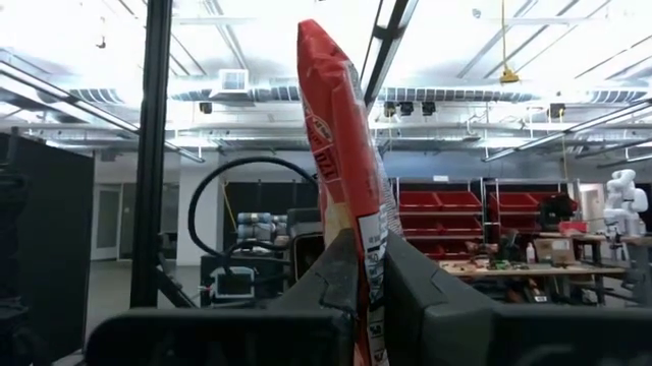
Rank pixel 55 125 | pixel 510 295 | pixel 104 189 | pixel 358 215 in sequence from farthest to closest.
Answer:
pixel 104 189
pixel 55 125
pixel 510 295
pixel 358 215

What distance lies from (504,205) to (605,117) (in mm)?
1821

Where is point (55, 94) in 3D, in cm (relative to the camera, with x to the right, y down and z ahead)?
(-291.0, -97.0, 349.6)

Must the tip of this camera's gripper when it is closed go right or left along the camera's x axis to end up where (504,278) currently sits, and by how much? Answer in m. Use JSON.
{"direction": "right", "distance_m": 1.563}

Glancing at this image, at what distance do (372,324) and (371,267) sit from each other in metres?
0.016

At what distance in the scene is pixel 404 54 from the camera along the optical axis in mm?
3802

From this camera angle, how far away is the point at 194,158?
5.145 meters

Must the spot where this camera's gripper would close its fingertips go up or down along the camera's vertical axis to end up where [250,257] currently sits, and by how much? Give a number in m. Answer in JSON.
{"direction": "down", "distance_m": 0.561}

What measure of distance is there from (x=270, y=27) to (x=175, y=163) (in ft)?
9.536

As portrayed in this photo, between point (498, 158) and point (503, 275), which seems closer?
point (503, 275)

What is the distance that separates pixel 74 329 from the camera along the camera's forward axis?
273.5 centimetres

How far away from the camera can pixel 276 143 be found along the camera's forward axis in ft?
16.754

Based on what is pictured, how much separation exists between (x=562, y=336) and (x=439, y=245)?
459.8cm

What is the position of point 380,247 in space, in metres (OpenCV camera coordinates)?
(0.014, 0.016, 0.086)

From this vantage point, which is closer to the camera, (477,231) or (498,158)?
(477,231)

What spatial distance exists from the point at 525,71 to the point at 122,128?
201.27 inches

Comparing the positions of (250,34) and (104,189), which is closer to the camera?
(250,34)

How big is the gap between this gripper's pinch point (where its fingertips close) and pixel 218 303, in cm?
277.5

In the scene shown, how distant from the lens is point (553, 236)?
3.220 metres

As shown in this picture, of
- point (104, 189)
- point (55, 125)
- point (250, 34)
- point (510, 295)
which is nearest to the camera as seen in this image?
point (510, 295)

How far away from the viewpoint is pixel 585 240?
3274mm

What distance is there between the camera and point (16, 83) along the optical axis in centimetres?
343.6

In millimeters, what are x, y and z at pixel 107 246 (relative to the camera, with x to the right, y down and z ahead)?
(-3035, 854, 4514)

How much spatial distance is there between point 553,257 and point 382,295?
12.315ft

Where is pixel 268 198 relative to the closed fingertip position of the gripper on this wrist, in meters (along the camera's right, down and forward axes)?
(-0.871, 0.186, 4.690)

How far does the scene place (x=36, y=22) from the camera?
2.972 m

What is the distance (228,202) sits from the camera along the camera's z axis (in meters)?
4.809
